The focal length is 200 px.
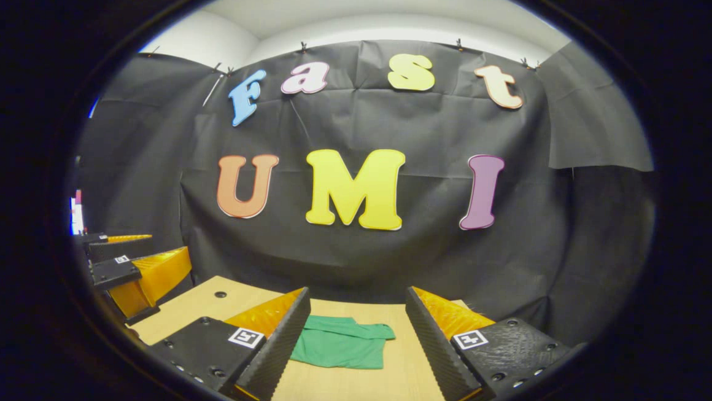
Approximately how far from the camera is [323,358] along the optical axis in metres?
0.318

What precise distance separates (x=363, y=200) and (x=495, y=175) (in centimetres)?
45.0

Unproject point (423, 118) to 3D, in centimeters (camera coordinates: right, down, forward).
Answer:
(22.5, -31.6, 60.2)

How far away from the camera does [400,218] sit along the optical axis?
608mm

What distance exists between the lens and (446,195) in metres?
0.574

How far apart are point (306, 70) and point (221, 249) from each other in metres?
0.980

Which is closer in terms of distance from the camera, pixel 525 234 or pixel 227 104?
pixel 525 234

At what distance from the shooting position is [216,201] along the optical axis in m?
0.727

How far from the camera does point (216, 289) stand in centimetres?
58.6

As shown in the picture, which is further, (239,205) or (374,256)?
(239,205)

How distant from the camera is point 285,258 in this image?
681mm

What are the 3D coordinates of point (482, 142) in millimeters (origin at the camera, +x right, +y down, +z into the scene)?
(420, -234, 555)

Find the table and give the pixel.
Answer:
[359, 392]

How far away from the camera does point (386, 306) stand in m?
0.616

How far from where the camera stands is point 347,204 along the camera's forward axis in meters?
0.641

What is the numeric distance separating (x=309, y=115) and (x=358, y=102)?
0.187 meters

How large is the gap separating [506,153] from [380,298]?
733mm
